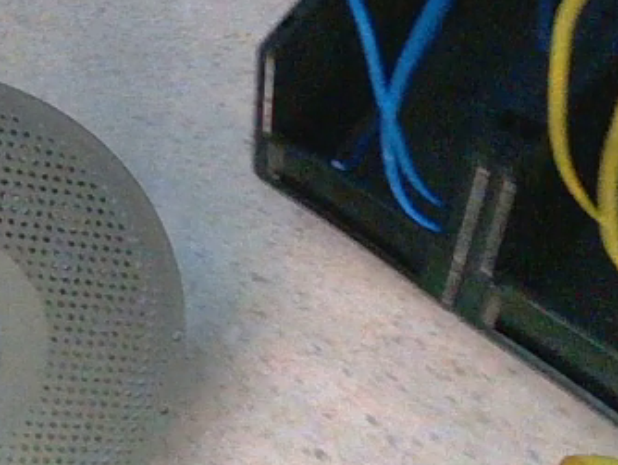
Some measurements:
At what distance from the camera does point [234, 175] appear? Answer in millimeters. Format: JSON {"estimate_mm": 392}
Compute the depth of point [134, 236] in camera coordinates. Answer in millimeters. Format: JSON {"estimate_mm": 275}
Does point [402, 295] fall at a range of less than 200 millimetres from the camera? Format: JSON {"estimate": false}
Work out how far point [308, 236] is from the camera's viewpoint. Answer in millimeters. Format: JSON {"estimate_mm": 355}
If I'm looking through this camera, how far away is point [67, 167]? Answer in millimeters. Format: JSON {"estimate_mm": 259}
